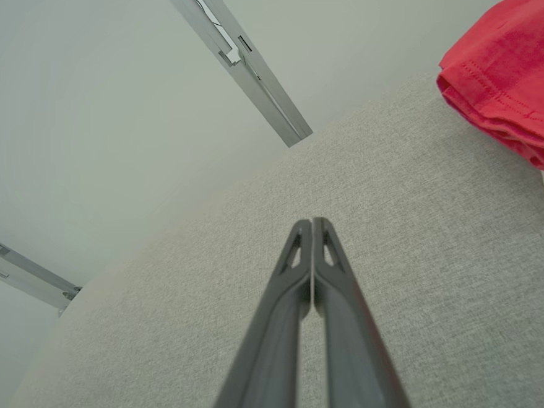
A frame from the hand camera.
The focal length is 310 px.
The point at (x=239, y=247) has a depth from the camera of 33 cm.
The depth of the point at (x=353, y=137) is 34 cm.
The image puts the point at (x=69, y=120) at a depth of 77 cm.
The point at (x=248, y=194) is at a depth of 41 cm.
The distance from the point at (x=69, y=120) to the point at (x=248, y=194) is 61 cm.
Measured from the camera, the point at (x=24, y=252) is 108 cm away.
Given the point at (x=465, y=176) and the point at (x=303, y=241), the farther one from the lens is the point at (x=465, y=176).
